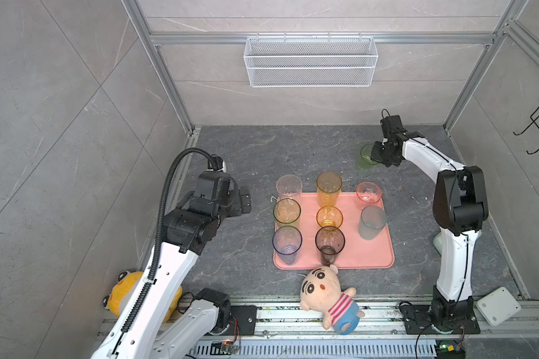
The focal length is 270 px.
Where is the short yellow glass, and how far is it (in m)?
(327, 215), 0.910 m
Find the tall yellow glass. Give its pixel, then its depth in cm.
(331, 183), 87.4 cm
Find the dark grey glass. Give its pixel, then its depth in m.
(329, 246), 0.868 m
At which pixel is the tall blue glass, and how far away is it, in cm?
(287, 241), 85.3 cm
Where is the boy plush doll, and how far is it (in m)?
(321, 285), 0.727 m
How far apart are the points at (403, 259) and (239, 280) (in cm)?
51.5
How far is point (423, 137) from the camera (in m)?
0.754
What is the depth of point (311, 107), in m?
1.199
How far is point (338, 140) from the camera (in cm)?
118.7
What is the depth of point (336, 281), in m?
0.749
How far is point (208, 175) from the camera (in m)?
0.524
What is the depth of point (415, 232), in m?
0.918
